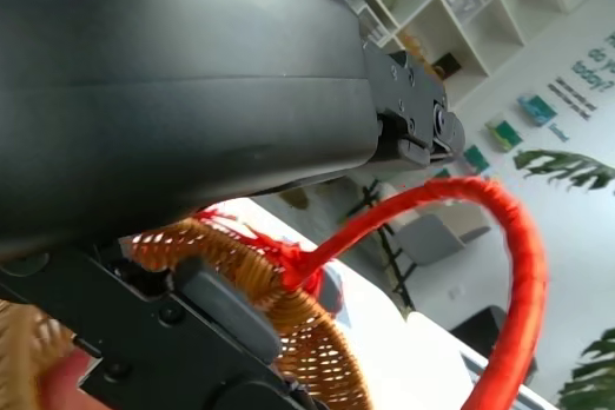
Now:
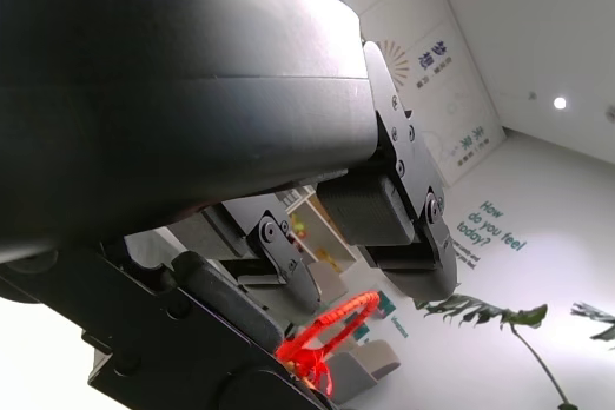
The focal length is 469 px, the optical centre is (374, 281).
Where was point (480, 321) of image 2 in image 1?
[594, 185]
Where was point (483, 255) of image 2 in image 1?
[602, 103]
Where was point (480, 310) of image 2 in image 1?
[595, 172]
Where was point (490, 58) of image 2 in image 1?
out of view
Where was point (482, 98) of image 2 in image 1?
out of view
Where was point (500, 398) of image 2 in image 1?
[602, 272]
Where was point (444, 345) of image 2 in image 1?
[544, 210]
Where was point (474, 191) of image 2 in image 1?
[598, 20]
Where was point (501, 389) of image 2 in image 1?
[605, 262]
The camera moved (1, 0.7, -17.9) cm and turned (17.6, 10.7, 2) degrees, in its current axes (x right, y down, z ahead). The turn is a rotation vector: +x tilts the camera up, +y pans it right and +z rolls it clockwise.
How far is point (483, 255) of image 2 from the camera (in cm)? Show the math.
Match in image 1: (602, 103)
Lens distortion: small
Without the rotation = (602, 103) rotated by (-17.6, -10.7, -2) degrees = (488, 256)
Parallax in x = 488 − 483 = 5 px, too small to triangulate
Estimated depth ≈ 342.9 cm
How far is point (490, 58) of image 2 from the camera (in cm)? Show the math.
Match in image 1: out of view, so can't triangulate
Estimated depth ≈ 348.9 cm
